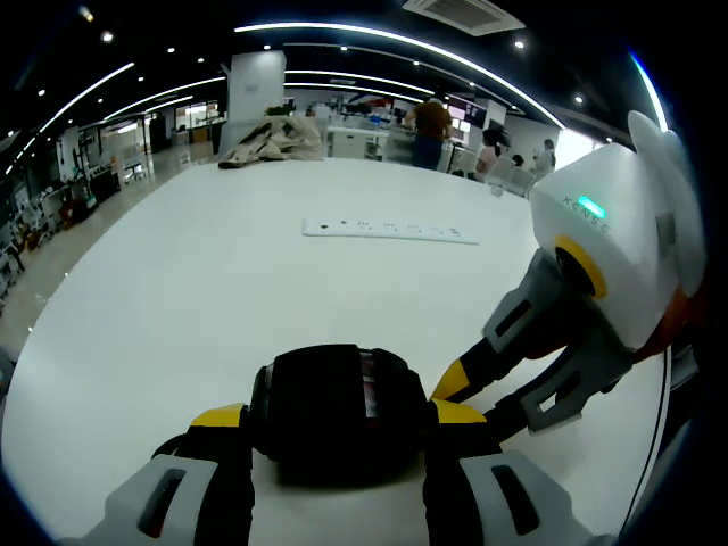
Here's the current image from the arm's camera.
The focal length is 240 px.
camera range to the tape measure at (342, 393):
7.6 centimetres
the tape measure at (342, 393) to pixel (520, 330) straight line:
10.3 centimetres
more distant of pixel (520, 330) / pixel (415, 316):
pixel (415, 316)
